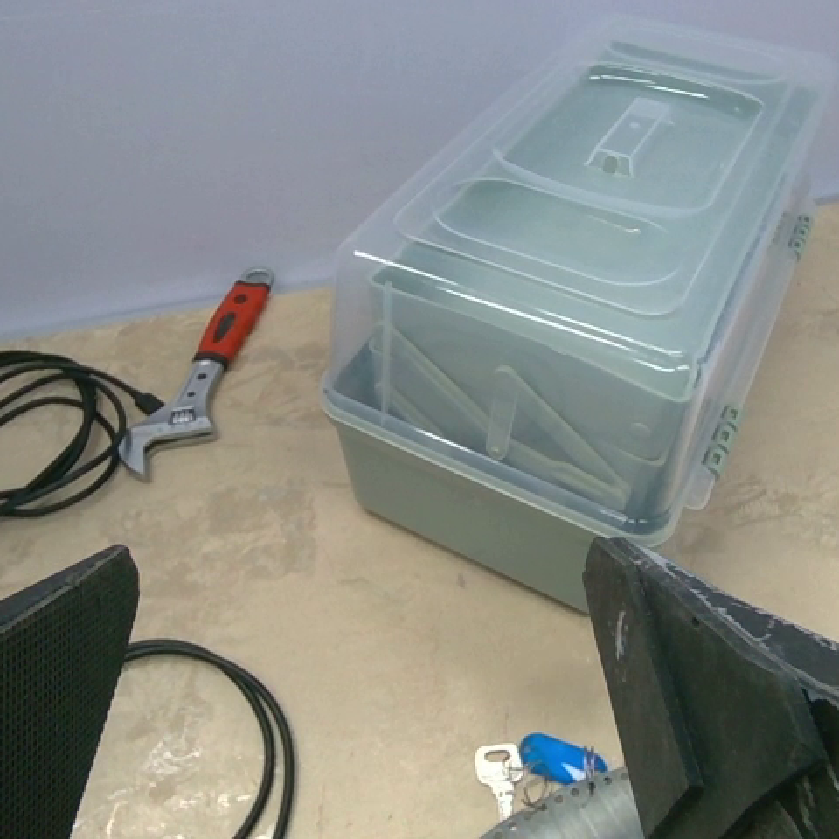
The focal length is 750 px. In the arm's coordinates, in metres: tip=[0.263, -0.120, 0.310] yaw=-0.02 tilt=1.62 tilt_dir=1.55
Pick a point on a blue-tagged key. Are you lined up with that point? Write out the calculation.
Blue-tagged key: pixel (553, 759)
Going straight down, the gripper lands: below the image
Offset right in the image ~ 0.083 m
Offset up in the image ~ 0.069 m
Image right, in the arm's axes = (cos(yaw), sin(yaw)) = (cos(-0.02), sin(-0.02)) = (1.000, -0.020)
Image up, in the arm's axes = (-sin(yaw), cos(yaw)) = (0.020, 1.000)
Move = offset right * image right + offset up * image up = 0.083 * (1.000, -0.020) + 0.069 * (0.020, 1.000) = (0.084, 0.067) m
New position = tip + move = (0.263, -0.120) + (0.084, 0.067) = (0.347, -0.053) m
Length of the move = sqrt(0.084**2 + 0.067**2) = 0.107 m
Lined up (within 0.02 m)? 0.107 >= 0.02, so no
